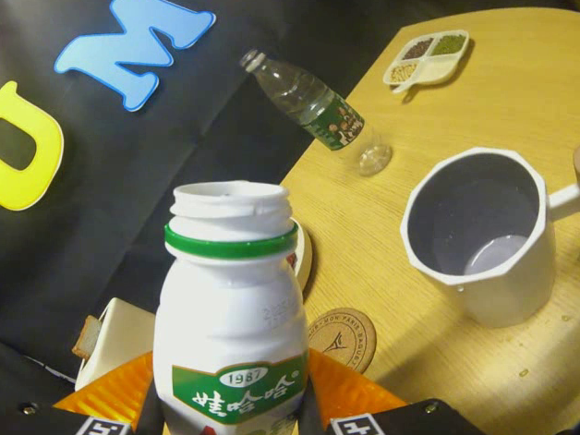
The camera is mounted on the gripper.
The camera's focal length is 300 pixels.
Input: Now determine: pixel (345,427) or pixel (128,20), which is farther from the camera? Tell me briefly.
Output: Pixel (128,20), I'd say.
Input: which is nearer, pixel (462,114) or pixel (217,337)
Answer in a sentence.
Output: Pixel (217,337) sits closer.
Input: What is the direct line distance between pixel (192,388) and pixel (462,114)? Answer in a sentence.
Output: My estimate is 40.0 cm.
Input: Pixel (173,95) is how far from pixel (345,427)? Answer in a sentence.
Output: That's roughly 66.8 cm.
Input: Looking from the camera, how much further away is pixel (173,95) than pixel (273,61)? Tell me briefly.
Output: 27.2 cm more distance.
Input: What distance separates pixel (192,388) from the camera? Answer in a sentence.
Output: It's 8.1 cm away.
